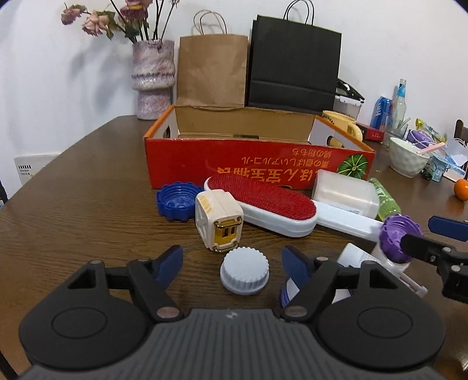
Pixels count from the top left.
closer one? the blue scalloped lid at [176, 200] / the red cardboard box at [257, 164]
The blue scalloped lid
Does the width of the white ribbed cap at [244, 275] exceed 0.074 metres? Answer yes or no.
No
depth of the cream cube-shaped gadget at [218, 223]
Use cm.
Roughly 17.9 centimetres
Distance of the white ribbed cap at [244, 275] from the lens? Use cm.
Roughly 16.0 centimetres
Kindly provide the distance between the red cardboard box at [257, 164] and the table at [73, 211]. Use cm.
Roughly 24.4 centimetres
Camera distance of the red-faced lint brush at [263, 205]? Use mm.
Roughly 218 millimetres
